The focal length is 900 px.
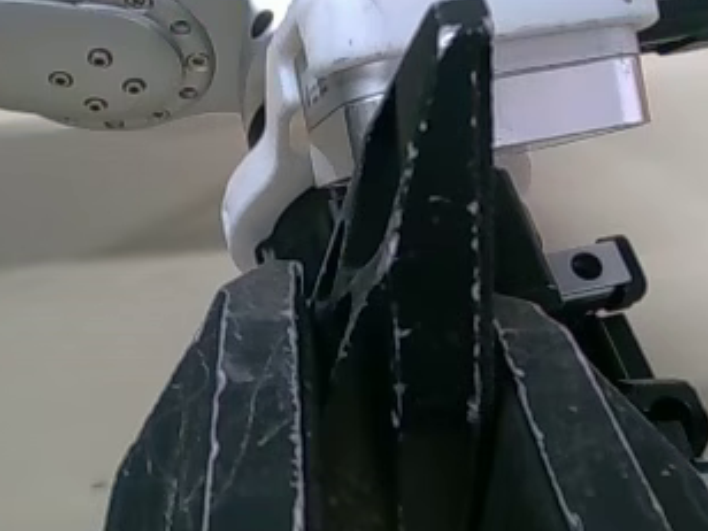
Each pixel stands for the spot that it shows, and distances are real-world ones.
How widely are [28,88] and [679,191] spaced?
17.6 centimetres

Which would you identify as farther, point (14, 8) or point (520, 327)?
point (14, 8)

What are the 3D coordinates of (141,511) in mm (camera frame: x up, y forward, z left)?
(-17, 62, 14)

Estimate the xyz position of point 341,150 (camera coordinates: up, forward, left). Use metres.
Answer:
(0.017, 0.134, 0.002)

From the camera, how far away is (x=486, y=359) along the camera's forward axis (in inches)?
2.82

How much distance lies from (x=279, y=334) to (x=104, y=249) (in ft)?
0.592

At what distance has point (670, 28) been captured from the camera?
0.416 feet

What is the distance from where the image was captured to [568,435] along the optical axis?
0.068 m

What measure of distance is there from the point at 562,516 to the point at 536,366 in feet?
0.049

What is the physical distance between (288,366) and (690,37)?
91 millimetres

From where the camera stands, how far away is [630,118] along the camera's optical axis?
0.384ft

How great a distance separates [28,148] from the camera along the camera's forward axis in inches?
10.64

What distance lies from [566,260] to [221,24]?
0.091 metres

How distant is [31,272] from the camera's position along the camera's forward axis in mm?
237

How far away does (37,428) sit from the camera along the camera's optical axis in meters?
0.204

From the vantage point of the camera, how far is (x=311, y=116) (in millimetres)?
134

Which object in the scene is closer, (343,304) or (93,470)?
(343,304)

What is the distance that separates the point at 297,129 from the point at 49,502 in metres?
0.103

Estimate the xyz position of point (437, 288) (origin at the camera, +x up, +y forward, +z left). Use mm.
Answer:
(-2, 70, -6)

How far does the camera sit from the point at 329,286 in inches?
3.95

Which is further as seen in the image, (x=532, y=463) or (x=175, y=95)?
(x=175, y=95)
